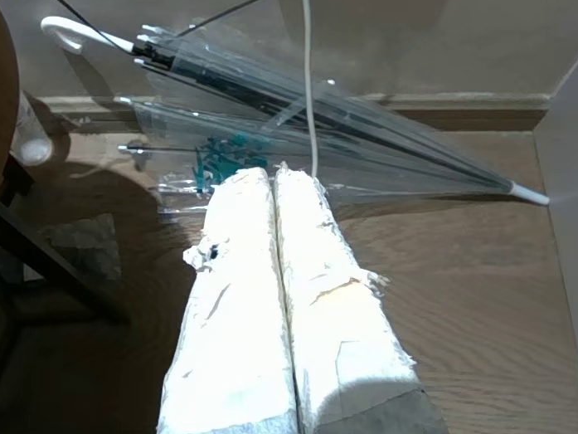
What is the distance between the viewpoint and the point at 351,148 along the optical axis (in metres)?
0.73

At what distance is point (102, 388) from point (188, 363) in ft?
2.21

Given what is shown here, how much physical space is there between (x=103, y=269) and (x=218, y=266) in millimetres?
696

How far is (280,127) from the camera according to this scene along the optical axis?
71.6cm

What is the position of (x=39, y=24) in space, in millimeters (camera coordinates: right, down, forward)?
(-310, -238, 627)

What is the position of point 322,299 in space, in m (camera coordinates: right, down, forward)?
(0.005, 0.014, 0.088)

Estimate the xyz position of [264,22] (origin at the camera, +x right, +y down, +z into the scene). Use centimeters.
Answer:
(-3.2, -23.2, 64.2)

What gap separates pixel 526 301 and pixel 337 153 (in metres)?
0.32

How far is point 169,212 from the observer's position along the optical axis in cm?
77.5

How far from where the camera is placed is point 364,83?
77.0 cm

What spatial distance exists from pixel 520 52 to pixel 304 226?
2.303 ft

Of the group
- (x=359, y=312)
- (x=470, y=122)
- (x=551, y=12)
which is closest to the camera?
(x=359, y=312)

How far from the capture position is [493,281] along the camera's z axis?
2.506 feet

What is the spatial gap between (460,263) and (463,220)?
64mm

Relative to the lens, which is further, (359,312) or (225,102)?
(225,102)

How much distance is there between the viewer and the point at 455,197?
80.4 cm

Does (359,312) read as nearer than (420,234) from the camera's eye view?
Yes

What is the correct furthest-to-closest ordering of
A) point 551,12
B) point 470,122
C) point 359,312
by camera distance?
point 470,122, point 551,12, point 359,312

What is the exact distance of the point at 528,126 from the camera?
843 mm

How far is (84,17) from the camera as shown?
2.052ft

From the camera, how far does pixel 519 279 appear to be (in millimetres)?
766

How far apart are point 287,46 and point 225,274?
63.3cm
